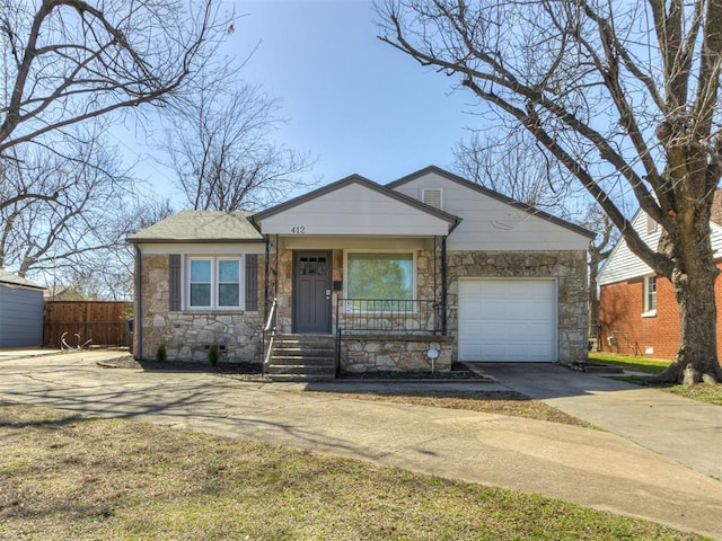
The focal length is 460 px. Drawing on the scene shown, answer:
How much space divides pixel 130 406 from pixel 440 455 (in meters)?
4.28

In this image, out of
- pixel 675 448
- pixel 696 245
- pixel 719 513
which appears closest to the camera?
pixel 719 513

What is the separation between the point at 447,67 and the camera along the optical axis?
895 cm

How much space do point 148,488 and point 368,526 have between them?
1.69 m

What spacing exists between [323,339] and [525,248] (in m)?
5.54

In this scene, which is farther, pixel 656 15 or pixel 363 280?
pixel 363 280

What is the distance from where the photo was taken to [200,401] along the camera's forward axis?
6559 mm

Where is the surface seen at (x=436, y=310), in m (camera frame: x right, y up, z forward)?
(1.76, -0.94, 10.83)

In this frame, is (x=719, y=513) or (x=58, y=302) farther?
(x=58, y=302)

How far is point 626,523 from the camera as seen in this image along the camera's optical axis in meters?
2.90

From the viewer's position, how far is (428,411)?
606 cm

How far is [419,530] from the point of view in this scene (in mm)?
2762

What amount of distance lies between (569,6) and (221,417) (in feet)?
24.5

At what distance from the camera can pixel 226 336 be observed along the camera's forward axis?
36.1 ft

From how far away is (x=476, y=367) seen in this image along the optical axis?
10.5 meters

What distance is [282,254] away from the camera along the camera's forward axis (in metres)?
11.0

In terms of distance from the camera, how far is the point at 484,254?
1143 cm

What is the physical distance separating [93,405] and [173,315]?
5.00 meters

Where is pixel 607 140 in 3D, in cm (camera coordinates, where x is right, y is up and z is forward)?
(360, 190, 675)

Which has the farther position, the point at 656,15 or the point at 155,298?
the point at 155,298

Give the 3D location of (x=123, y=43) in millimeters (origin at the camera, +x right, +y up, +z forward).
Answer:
(-4621, 4423, 9000)

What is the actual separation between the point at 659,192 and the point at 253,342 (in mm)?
8847

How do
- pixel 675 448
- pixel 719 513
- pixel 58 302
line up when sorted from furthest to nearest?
pixel 58 302 > pixel 675 448 > pixel 719 513
